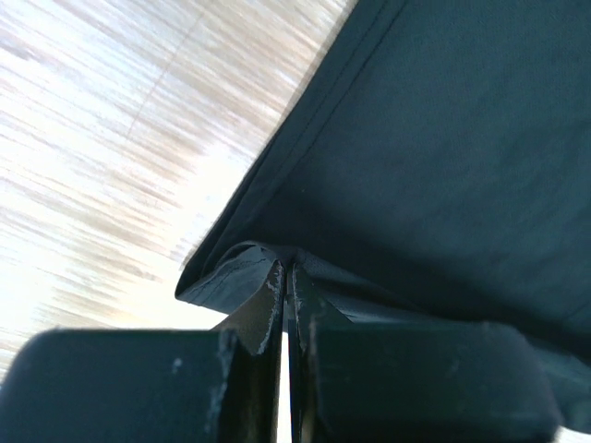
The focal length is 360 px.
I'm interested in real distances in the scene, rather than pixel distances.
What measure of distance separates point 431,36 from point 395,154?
5.7 cm

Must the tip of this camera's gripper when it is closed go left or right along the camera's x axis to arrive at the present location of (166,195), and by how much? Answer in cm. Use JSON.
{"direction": "left", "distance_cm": 6.6}

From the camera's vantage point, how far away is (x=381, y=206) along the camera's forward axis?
0.209m

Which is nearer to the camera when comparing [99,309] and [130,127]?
[130,127]

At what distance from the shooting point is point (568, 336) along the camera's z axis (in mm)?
287

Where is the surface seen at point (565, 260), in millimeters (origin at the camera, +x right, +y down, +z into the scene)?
(184, 25, 245)

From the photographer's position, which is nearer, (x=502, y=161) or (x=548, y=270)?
(x=502, y=161)

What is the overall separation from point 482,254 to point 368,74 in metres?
0.142

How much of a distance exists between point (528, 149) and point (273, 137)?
0.461 feet

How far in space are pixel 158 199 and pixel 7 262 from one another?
0.102 m

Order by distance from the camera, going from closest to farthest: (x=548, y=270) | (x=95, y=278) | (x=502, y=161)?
(x=502, y=161) → (x=95, y=278) → (x=548, y=270)

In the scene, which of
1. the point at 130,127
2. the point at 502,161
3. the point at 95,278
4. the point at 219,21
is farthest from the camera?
the point at 95,278

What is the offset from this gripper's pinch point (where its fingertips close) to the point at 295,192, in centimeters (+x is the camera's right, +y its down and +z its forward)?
(0.3, -3.5, 5.0)

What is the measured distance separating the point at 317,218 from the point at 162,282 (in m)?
0.106

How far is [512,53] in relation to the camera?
0.556 feet

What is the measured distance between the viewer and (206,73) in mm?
164

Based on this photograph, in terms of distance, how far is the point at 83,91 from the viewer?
0.537 feet

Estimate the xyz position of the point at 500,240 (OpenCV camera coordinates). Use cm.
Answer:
(13.0, 1.1, 23.0)

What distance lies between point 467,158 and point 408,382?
19.3cm

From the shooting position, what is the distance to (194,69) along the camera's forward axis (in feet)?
0.533

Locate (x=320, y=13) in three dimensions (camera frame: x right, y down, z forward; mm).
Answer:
(11, -90, 154)

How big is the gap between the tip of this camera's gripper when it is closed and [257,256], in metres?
0.062

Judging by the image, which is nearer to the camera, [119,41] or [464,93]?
[119,41]

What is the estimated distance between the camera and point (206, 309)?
242mm

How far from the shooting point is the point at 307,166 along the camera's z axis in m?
0.192

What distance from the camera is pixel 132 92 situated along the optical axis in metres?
0.165

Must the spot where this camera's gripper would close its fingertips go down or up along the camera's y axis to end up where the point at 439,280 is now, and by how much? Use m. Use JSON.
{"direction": "down", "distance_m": 0.020}
